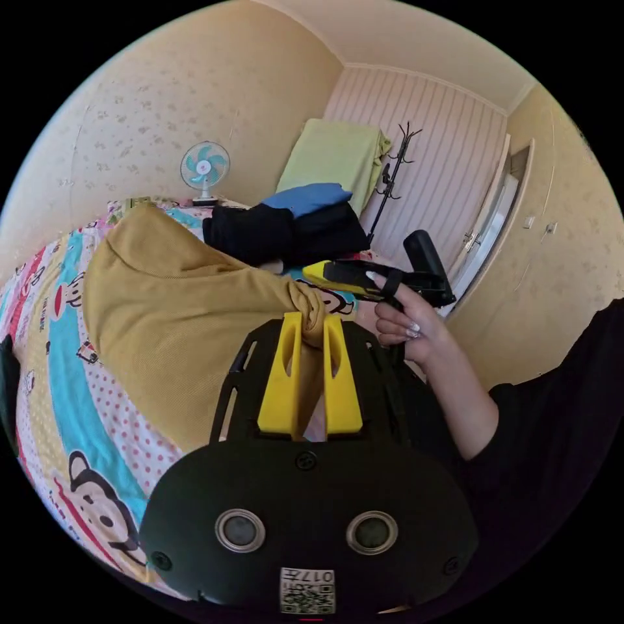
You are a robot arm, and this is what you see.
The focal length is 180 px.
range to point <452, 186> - 135 centimeters
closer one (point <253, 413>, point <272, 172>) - point <253, 413>
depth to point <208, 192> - 105 centimeters
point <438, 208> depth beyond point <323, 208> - 103 centimeters
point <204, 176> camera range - 90 centimeters
